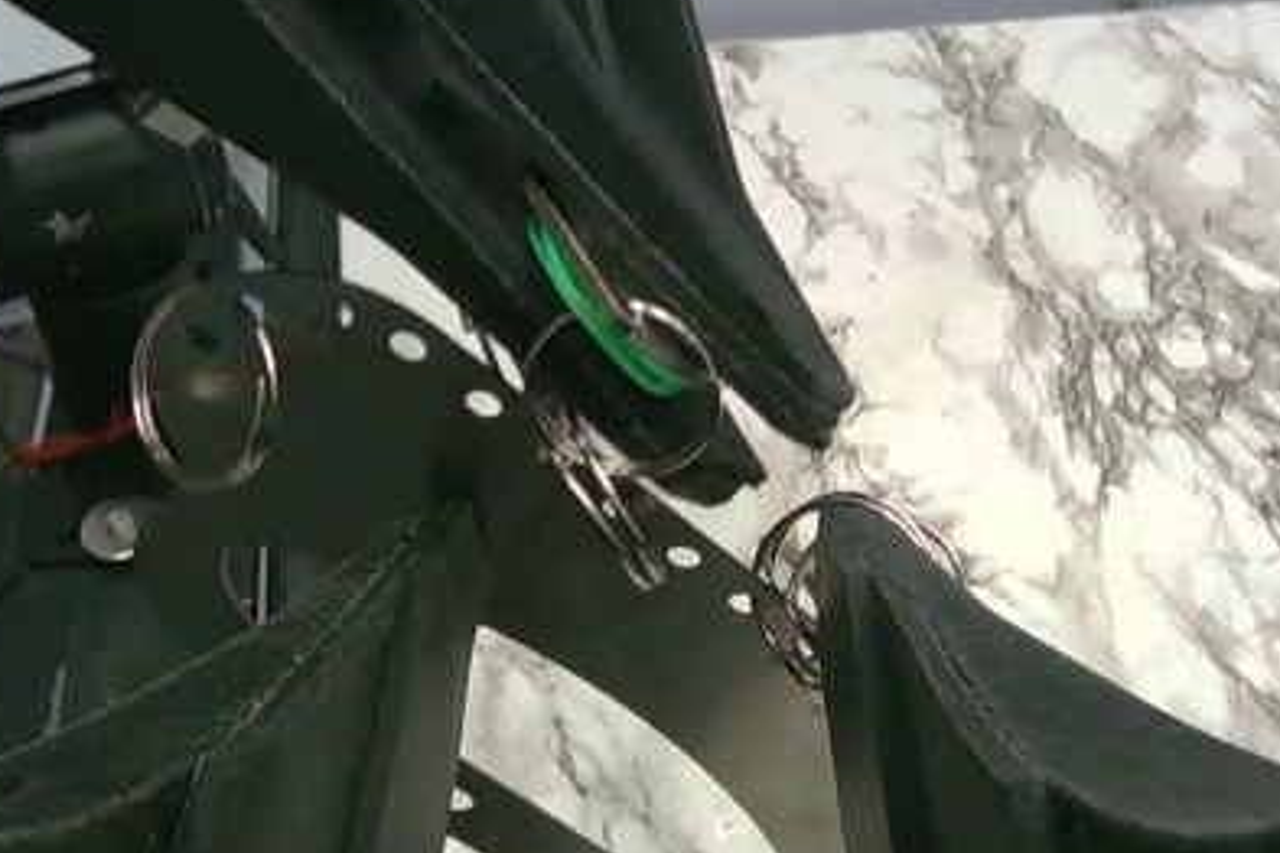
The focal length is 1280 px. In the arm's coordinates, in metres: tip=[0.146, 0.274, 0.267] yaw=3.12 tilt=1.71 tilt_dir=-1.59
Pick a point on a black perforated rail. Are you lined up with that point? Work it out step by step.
Black perforated rail: at (385, 395)
Spot straight below the gripper: (640, 541)
Gap right in the picture ≈ -0.028 m
Gap up in the picture ≈ 0.003 m
Picture right, in the arm's axes = (cos(yaw), sin(yaw)) = (cos(3.12), sin(3.12)) = (-1.000, 0.022)
Picture up, in the arm's axes = (-sin(yaw), cos(yaw)) = (-0.022, -1.000)
Move = gap right × picture right + gap up × picture up = -0.028 × (-1.000, 0.022) + 0.003 × (-0.022, -1.000) = (0.028, -0.004) m
Target = tip + move = (0.146, 0.274) + (0.028, -0.004) = (0.174, 0.270) m
Distance to move = √(0.028² + (-0.004)²) = 0.028 m
Lined up (within 0.02 m)? 0.028 ≥ 0.02, so no
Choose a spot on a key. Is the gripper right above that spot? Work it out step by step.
Key: at (587, 288)
Spot straight below the gripper: (640, 541)
Gap right in the picture ≈ -0.005 m
Gap up in the picture ≈ -0.006 m (as if seen from straight overhead; perspective puts the point's pixel above the landing spot)
Picture right, in the arm's axes = (cos(yaw), sin(yaw)) = (cos(3.12), sin(3.12)) = (-1.000, 0.022)
Picture up, in the arm's axes = (-sin(yaw), cos(yaw)) = (-0.022, -1.000)
Move = gap right × picture right + gap up × picture up = -0.005 × (-1.000, 0.022) + (-0.006) × (-0.022, -1.000) = (0.005, 0.006) m
Target = tip + move = (0.146, 0.274) + (0.005, 0.006) = (0.151, 0.280) m
Distance to move = √(0.005² + 0.006²) = 0.008 m
Lined up (within 0.02 m)? 0.008 < 0.02, so yes
